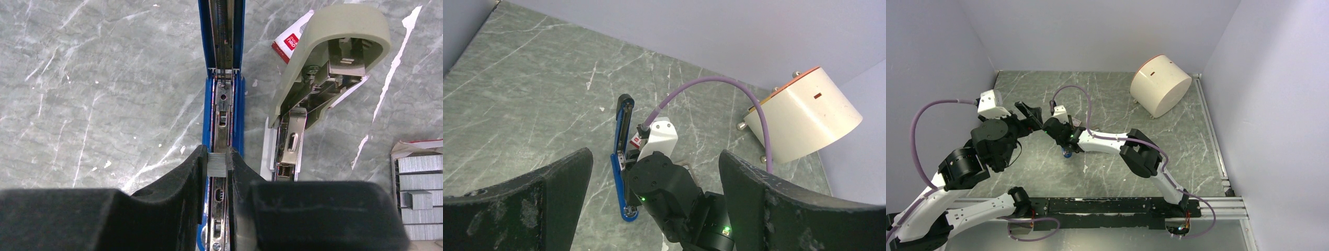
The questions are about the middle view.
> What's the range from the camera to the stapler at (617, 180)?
487 mm
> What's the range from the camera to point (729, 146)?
677 mm
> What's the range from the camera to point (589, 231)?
437 mm
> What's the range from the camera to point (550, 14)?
652 mm
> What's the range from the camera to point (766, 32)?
675 mm
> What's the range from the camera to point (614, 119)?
573 mm
